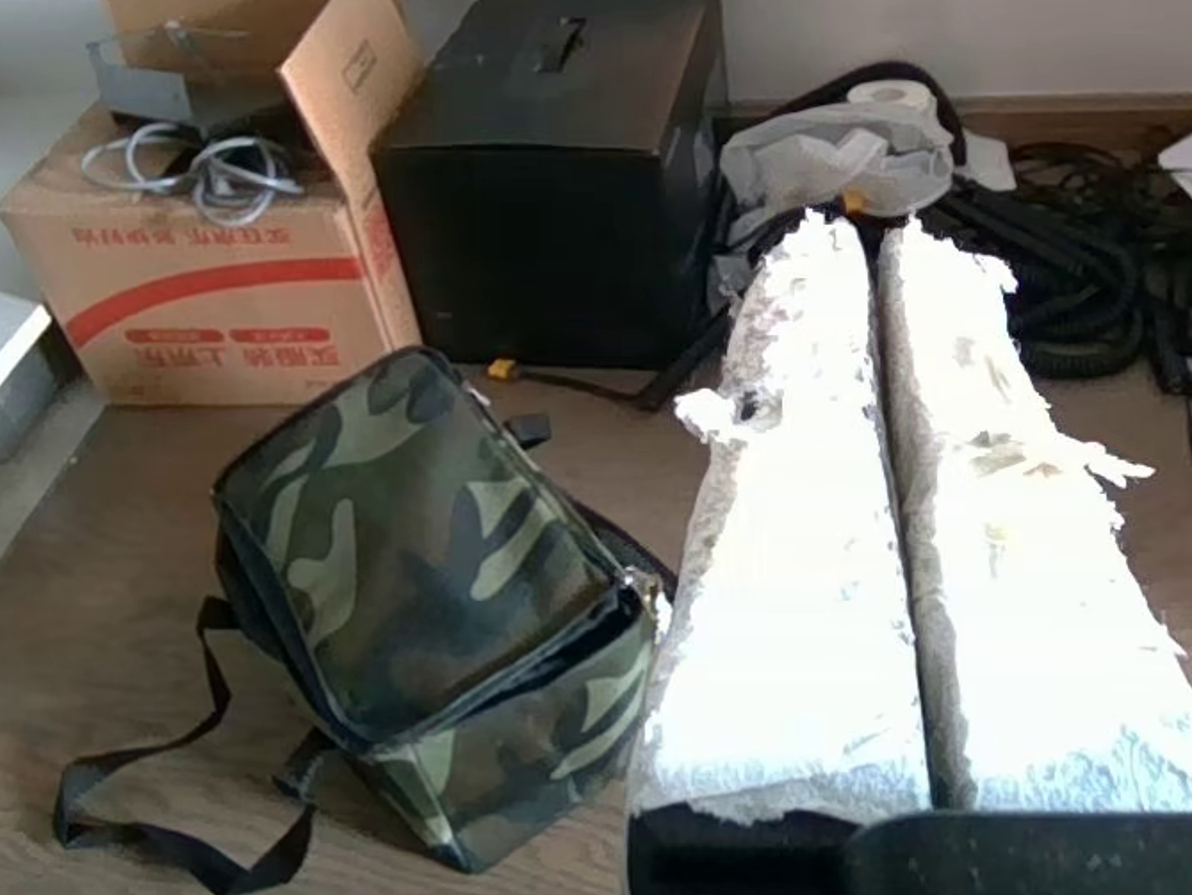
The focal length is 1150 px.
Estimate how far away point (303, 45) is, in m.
0.91
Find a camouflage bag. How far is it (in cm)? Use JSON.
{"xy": [446, 594], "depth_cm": 71.0}
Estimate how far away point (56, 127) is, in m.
1.30
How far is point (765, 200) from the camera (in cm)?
119.9
